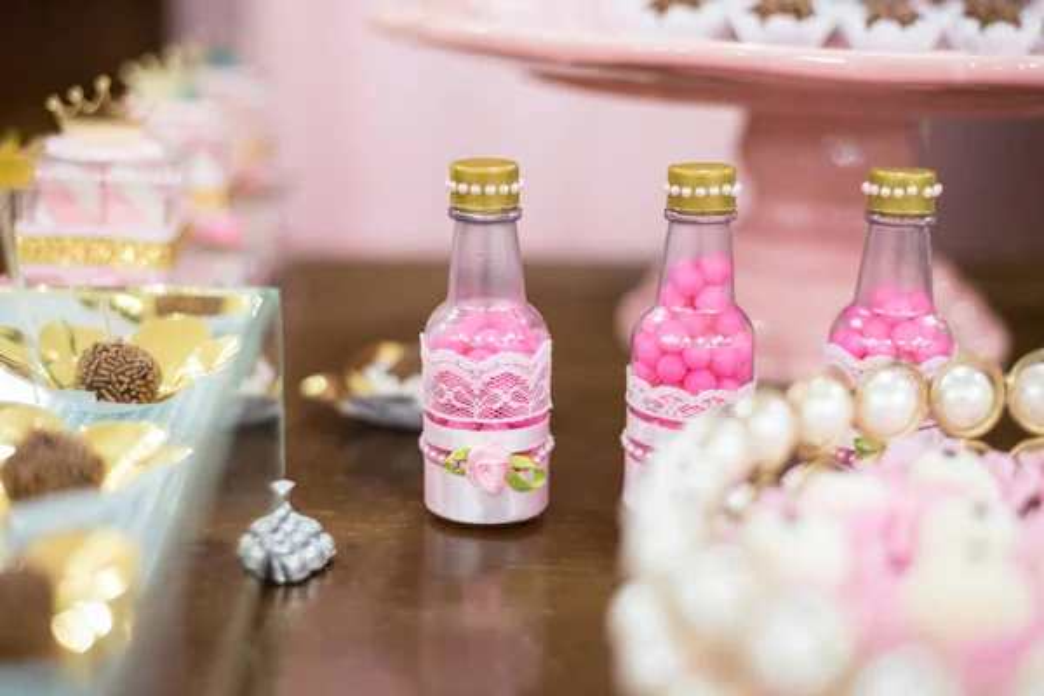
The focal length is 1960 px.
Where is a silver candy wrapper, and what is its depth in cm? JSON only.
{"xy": [286, 543], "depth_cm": 56.3}
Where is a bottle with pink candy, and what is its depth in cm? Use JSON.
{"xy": [486, 364], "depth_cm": 57.9}
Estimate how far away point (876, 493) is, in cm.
46.8
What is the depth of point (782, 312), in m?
0.740
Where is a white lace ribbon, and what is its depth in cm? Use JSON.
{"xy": [486, 385], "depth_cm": 58.1}
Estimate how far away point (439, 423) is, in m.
0.591
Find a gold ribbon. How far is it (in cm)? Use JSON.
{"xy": [98, 251], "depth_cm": 66.5}
